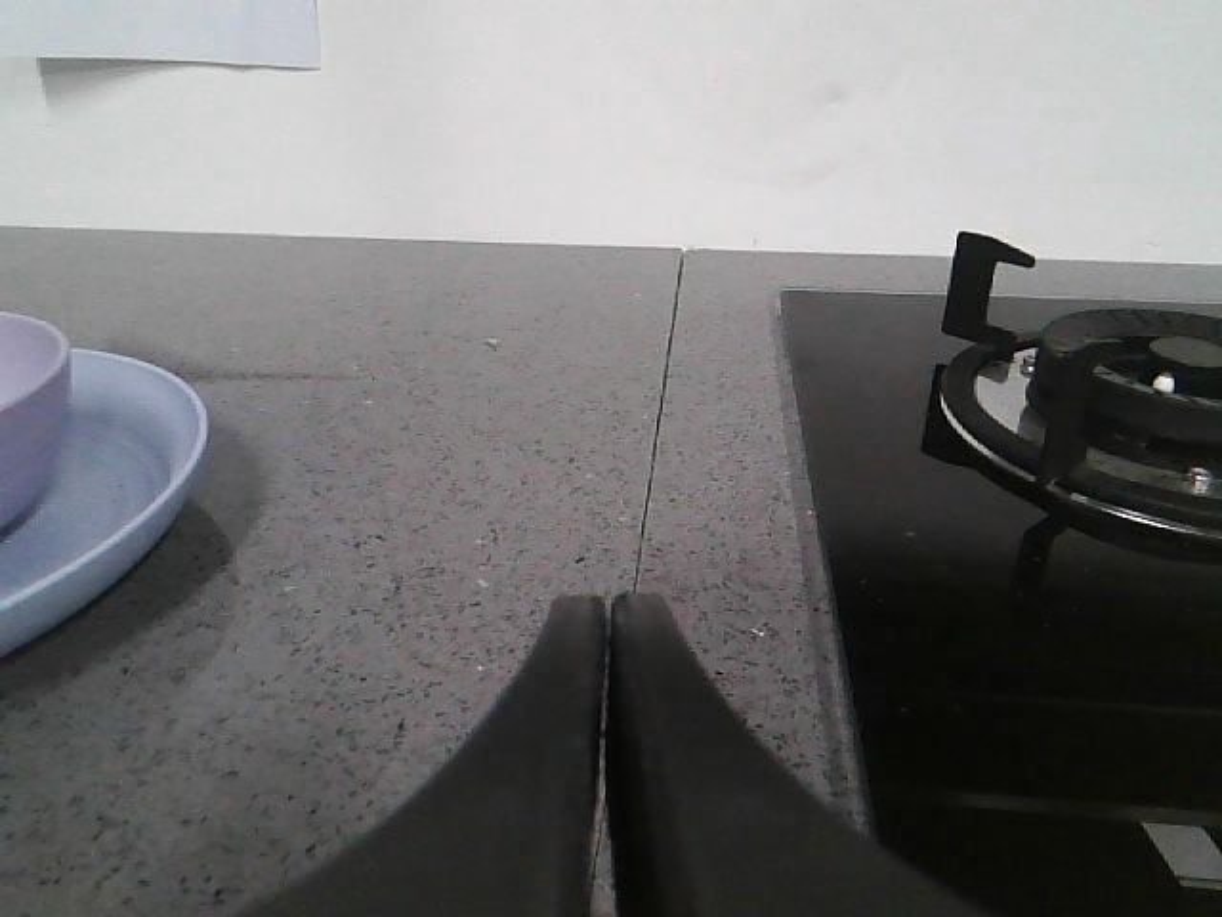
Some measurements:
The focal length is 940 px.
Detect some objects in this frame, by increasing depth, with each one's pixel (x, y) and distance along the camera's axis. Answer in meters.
- lavender bowl: [35, 373], 0.329 m
- black gas stove: [1018, 501], 0.331 m
- light blue plate: [130, 455], 0.345 m

